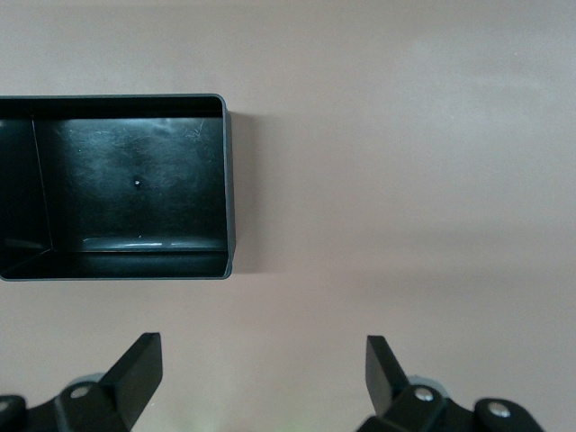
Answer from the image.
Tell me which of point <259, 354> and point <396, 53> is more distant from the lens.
point <259, 354>

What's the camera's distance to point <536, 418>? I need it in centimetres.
62.7 cm

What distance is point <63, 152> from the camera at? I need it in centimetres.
53.7 cm

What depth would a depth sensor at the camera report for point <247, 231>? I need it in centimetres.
56.1 cm

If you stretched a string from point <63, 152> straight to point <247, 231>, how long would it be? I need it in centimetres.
31.2 cm

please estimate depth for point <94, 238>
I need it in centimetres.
56.3 cm

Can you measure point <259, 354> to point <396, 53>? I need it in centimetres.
53.1 cm

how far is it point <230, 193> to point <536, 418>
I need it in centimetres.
67.7 cm

